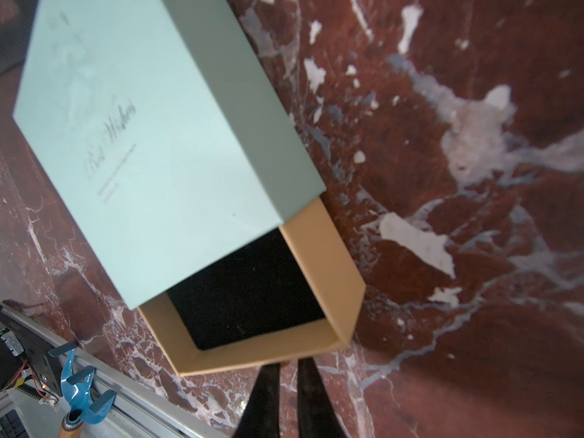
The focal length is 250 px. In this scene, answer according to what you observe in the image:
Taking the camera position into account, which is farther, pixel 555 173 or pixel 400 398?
pixel 400 398

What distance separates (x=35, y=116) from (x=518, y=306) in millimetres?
185

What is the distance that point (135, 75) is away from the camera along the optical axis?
0.230 feet

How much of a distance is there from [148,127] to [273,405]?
85 mm

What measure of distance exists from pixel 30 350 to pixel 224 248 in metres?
0.423

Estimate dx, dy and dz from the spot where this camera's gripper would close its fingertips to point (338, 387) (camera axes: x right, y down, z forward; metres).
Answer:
(0.023, 0.023, 0.021)

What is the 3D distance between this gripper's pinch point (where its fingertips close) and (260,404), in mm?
27

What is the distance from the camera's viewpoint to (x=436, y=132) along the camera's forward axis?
2.86 inches

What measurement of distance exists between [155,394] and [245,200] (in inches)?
8.95

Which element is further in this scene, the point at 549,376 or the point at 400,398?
the point at 400,398

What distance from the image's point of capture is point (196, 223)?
0.076 m

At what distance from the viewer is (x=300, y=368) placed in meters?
0.086

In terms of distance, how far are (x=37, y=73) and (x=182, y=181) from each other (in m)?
0.074

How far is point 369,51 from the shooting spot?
74 millimetres

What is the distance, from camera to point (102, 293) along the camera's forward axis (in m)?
0.195

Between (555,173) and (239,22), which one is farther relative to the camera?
(239,22)

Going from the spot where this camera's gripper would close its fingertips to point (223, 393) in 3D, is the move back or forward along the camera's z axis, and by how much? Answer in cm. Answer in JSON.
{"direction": "forward", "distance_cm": 6.4}

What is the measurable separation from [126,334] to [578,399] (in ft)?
0.838

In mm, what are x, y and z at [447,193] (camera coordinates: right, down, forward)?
(47, -7, 76)

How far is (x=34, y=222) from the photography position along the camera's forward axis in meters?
0.216

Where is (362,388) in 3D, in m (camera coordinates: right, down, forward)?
(0.031, 0.070, 0.110)

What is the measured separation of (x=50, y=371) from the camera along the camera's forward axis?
29.2 cm

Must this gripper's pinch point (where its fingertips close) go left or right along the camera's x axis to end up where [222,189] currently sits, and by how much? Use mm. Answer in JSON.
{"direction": "left", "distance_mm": 18}

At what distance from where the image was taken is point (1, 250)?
0.281 m

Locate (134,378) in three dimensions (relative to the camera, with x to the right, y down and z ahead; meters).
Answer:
(-0.139, 0.132, 0.214)
